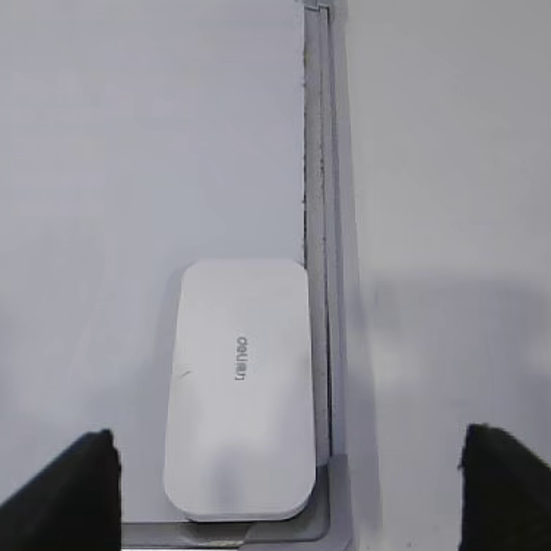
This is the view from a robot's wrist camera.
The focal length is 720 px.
Operator: Give your best guess for how wide the white eraser is.
A: 6.2cm B: 12.0cm
Robot: A
Operator: the depth at the white eraser?
A: 15.5cm B: 3.9cm C: 7.8cm D: 30.6cm
Robot: D
